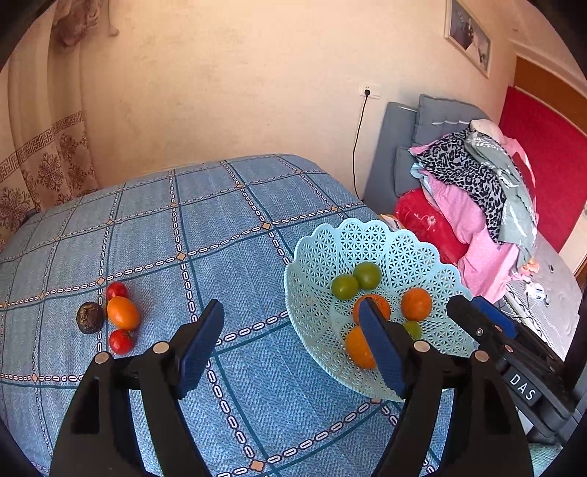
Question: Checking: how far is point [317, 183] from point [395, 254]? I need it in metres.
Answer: 0.217

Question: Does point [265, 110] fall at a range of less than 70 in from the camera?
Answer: yes

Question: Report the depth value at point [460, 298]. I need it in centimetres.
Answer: 12.6

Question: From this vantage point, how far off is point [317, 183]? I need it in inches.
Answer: 16.8

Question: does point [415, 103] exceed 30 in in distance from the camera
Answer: yes

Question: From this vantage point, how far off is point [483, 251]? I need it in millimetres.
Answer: 827

